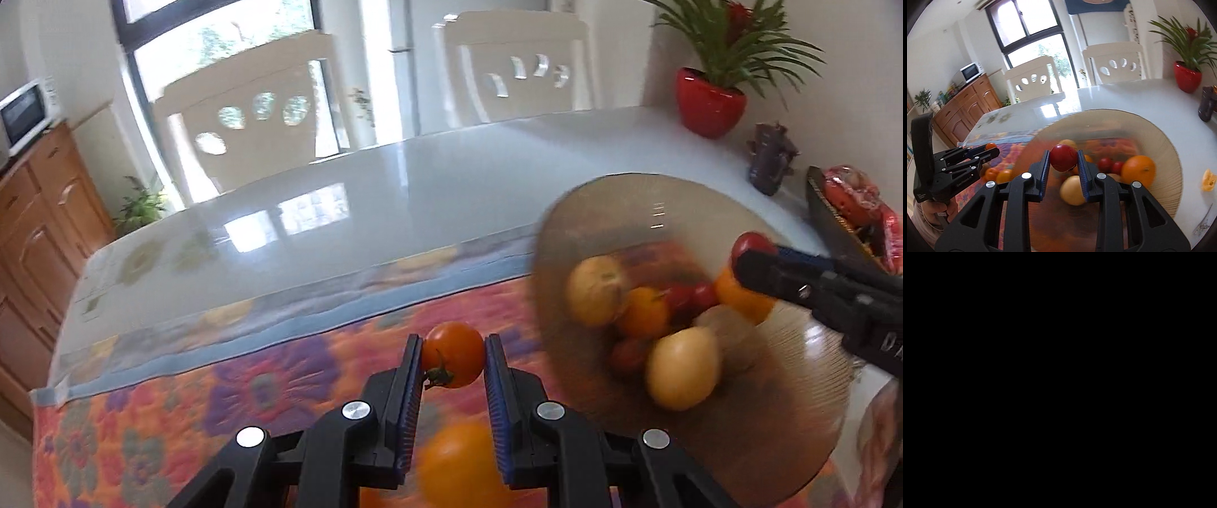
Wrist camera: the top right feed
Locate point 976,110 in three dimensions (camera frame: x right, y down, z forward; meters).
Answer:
(-1.181, -0.187, 1.342)

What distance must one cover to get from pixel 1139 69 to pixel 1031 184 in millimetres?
730

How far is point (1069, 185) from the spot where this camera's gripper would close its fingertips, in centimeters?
6.5

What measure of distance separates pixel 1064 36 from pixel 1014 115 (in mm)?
1491

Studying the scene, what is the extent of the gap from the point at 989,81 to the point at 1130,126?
6.725ft

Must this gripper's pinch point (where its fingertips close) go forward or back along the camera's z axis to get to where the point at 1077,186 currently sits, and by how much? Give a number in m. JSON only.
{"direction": "forward", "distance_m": 0.027}

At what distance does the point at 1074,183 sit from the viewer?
0.532ft

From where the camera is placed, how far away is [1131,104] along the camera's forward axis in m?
0.341

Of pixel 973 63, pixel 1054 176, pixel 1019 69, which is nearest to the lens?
pixel 1054 176

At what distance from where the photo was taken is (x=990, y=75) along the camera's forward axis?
1.684 meters

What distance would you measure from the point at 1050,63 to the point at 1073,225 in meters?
0.730

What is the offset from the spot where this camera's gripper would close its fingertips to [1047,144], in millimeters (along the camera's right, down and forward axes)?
(-32, 4, 116)

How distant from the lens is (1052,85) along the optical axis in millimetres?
716

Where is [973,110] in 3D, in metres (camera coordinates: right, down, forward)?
(-1.189, -0.183, 1.294)

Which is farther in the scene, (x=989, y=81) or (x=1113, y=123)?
(x=989, y=81)

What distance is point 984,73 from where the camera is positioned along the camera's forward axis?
151.0 centimetres

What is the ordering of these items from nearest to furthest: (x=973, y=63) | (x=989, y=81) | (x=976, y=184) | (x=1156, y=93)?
(x=976, y=184), (x=1156, y=93), (x=973, y=63), (x=989, y=81)

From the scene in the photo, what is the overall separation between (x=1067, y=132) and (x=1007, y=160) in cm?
19.1

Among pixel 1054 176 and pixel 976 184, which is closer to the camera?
pixel 1054 176

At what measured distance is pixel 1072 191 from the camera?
156 mm

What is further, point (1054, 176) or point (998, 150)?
point (1054, 176)

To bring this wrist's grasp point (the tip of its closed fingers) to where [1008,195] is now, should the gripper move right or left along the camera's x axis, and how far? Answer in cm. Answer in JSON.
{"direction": "left", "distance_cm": 3.6}

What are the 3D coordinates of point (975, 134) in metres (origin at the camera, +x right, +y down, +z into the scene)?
(-0.457, 0.051, 0.514)

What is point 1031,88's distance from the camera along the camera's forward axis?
72.2cm

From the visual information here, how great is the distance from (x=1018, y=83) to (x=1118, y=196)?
0.796 m

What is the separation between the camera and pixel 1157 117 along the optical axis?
26.5cm

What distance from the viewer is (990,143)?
0.193 metres
